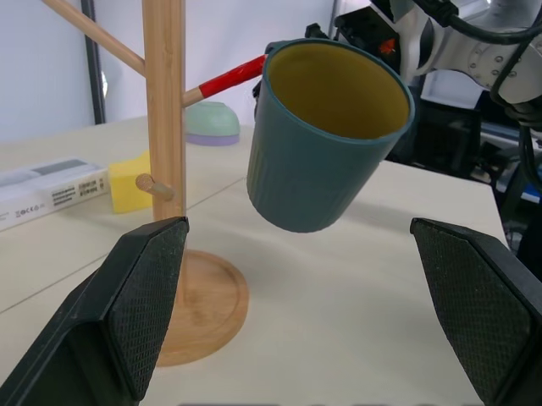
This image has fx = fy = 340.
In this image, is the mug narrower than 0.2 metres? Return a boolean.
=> true
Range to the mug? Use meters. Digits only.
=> 0.159
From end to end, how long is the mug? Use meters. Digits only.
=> 0.121
